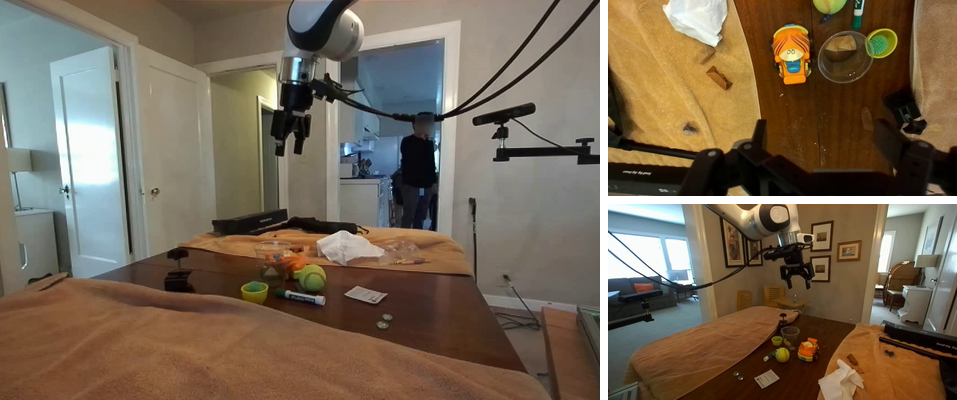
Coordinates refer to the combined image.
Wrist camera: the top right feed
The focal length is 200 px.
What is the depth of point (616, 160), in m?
0.736
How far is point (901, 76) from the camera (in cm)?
46.9
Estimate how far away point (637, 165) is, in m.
0.732
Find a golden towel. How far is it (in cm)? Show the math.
Position in the image: (725, 109)
Opposite edges: (612, 76), (754, 76)
Size in the image = 754 − 612 = 142 px
Physical size ≈ 37.0 cm
Distance from the camera = focal length × physical size ÷ size in the image = 200 × 37.0 ÷ 142 = 52.1 cm
